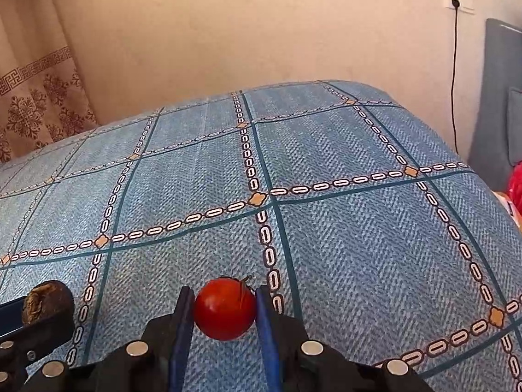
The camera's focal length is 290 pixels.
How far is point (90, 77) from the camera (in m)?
0.91
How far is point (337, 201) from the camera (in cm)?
18.3
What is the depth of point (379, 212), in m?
0.17
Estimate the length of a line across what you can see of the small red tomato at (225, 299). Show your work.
Actual size ≈ 2.8 cm
Endpoints: (225, 276), (225, 341)
Size in the image = 341 - 276 = 65 px
